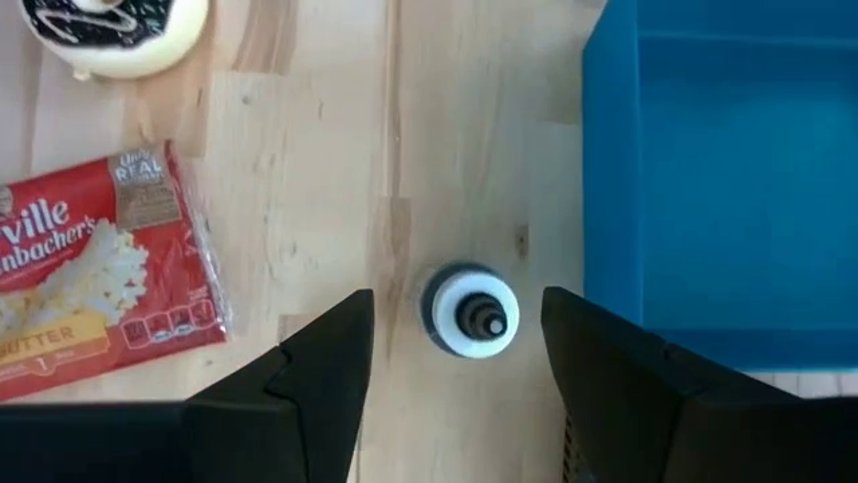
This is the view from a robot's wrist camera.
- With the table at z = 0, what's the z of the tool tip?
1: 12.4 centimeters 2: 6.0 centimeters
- 1
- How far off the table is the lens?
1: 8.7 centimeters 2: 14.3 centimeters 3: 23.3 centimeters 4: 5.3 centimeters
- 3
